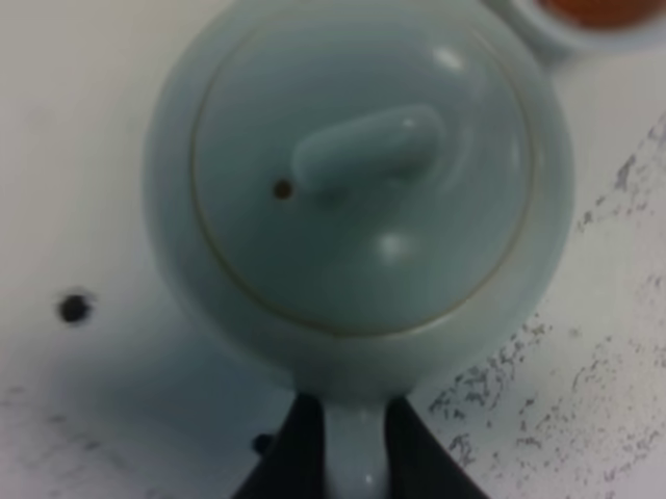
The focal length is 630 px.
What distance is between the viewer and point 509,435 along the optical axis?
188 mm

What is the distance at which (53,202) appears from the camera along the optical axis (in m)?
0.193

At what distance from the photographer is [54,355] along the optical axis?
0.194 meters

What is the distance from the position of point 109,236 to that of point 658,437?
17.3cm

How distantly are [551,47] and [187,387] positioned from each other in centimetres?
14.7

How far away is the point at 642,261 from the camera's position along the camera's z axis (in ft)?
0.607

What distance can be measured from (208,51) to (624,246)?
133 millimetres

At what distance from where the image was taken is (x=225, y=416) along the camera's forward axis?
0.625 ft

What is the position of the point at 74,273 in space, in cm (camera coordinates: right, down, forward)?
(-7.8, 0.8, 19.4)

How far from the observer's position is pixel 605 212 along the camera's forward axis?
185 millimetres

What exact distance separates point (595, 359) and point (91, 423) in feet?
0.497

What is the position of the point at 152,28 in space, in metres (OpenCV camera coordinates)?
(-0.054, -0.065, 0.191)

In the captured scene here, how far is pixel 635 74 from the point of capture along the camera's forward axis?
18.4 cm

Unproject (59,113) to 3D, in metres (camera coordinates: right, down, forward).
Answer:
(-0.082, -0.040, 0.193)

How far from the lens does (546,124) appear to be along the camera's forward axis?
7.22 inches

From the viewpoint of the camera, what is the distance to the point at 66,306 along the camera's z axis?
19.4 centimetres

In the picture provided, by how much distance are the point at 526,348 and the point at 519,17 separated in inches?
3.80

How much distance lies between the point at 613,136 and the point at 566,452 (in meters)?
0.093
